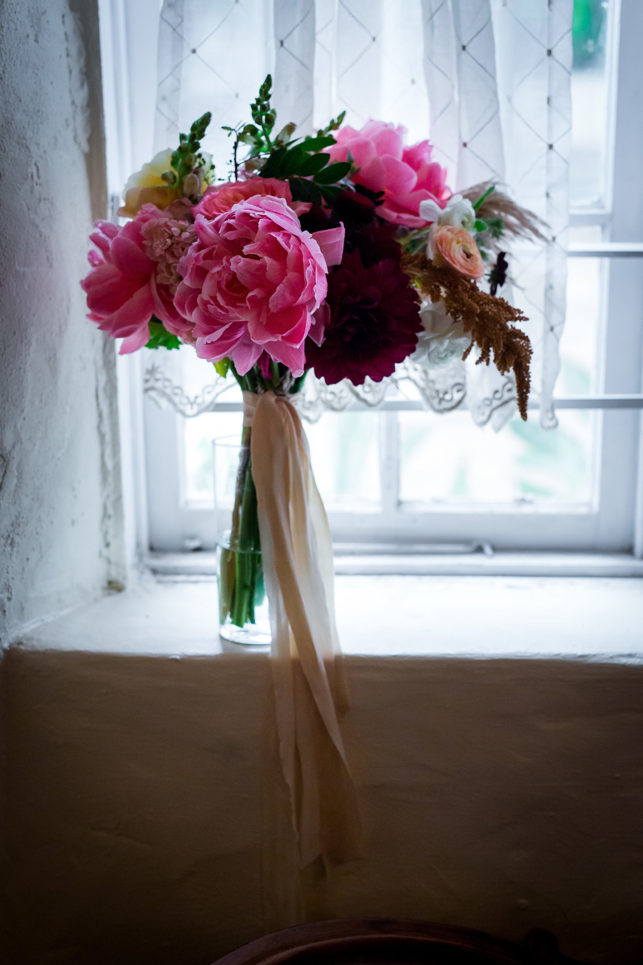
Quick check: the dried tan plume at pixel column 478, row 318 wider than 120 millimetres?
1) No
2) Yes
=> 1)
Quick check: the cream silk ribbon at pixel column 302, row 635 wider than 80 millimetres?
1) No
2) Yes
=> 1)
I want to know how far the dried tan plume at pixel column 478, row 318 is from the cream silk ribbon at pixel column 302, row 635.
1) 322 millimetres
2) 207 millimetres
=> 1)
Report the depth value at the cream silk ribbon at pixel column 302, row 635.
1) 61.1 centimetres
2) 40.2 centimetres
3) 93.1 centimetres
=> 3)
